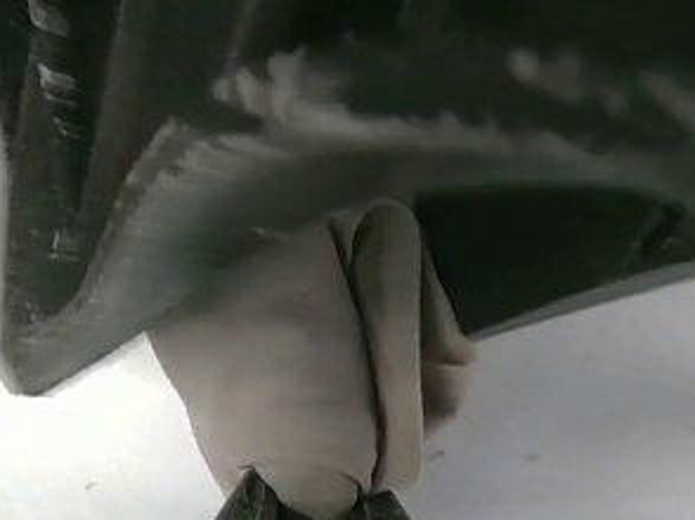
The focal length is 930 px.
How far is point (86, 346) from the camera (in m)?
0.109
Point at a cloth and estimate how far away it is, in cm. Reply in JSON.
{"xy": [315, 367], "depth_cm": 12.6}
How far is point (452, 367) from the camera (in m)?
0.137
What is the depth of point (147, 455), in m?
0.188
